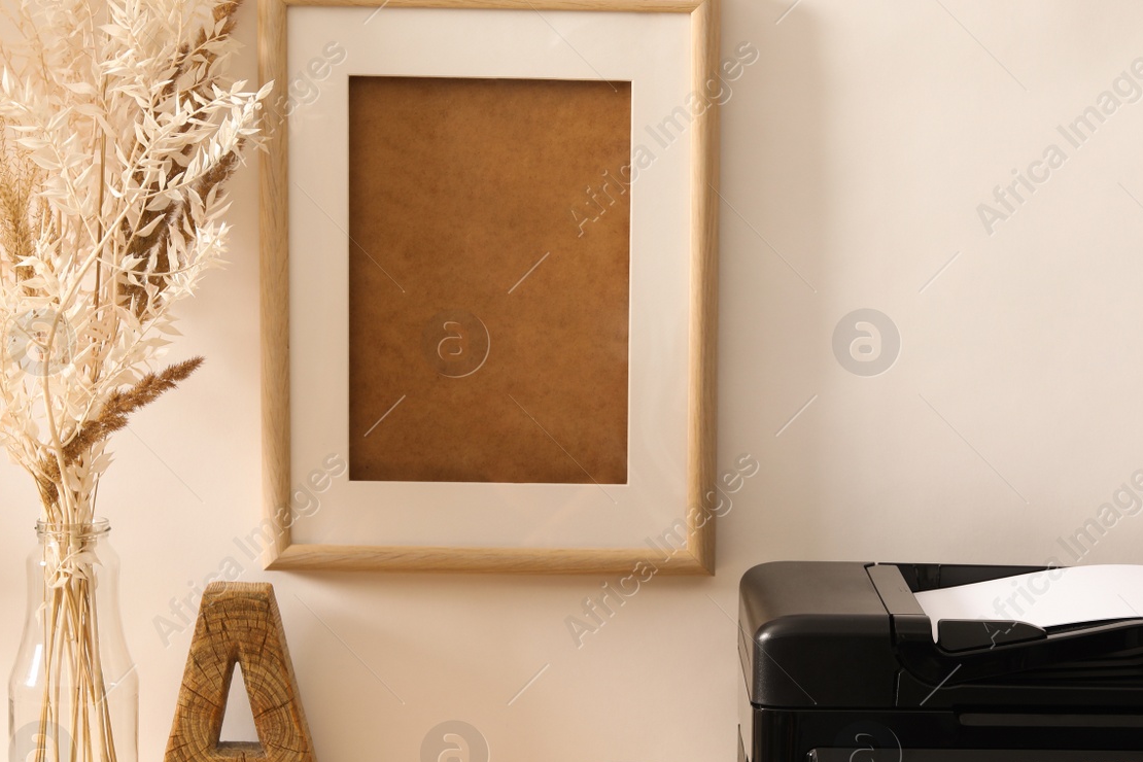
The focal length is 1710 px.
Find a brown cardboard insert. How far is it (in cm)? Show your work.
Position in the image: (490, 280)
Edge pixels: (487, 79), (493, 481)
Size in pixels = sqrt((493 - 487)^2 + (481 - 79)^2) = 402 px
Real size: about 33.7 cm
Depth = focal length * real size / size in pixels = 1710 * 33.7 / 402 = 143.4 cm
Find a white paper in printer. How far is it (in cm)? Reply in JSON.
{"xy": [1111, 595], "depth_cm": 121.2}
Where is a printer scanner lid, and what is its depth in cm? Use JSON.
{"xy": [1003, 656], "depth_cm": 118.0}
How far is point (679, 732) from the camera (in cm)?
148.5
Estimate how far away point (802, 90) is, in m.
1.43
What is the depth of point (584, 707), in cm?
148.2
